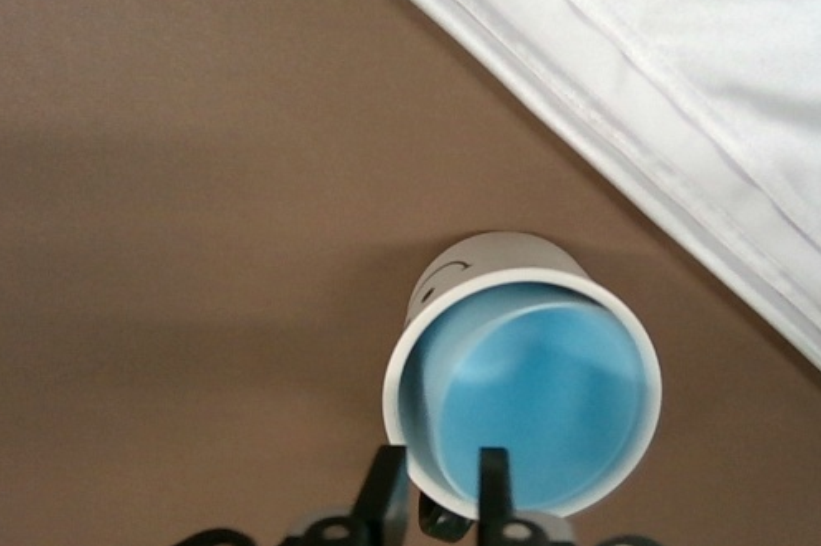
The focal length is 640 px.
up or down in the cam view to aim at the white mug at pixel 480,258
up
Sideways, where's the white mug at pixel 480,258 compared to the fingertips? [centimetres] Roughly is fine.
right by 1 centimetre
How far should I advance the hand so its fingertips are level with the white mug at pixel 480,258? [centimetres] Roughly is fine.
about 8 centimetres
